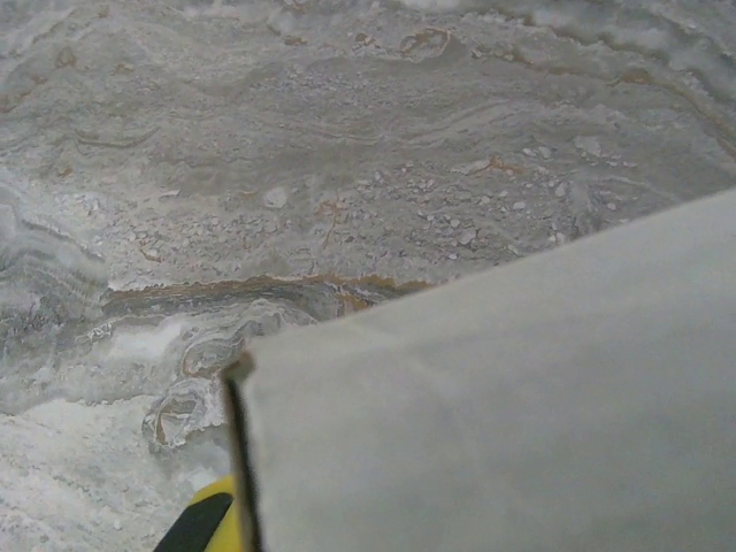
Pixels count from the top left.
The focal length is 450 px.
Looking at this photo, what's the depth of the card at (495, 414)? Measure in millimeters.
140 millimeters.
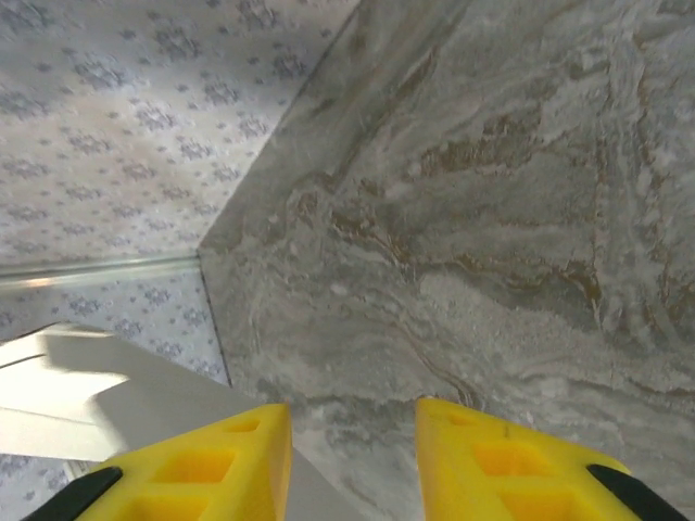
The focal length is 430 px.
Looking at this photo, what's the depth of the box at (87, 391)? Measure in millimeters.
193 millimeters.
